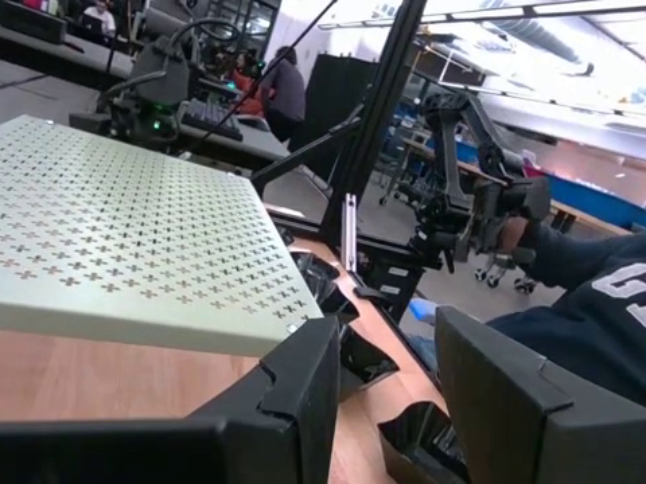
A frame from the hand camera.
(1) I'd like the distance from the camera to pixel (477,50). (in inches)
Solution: 189.0 in
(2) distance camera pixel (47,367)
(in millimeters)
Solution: 328 mm
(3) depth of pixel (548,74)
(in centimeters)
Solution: 477.1 cm
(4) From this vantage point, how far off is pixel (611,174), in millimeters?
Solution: 4938 mm
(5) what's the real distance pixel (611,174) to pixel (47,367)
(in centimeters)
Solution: 591.4 cm
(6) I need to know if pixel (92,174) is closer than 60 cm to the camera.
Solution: yes
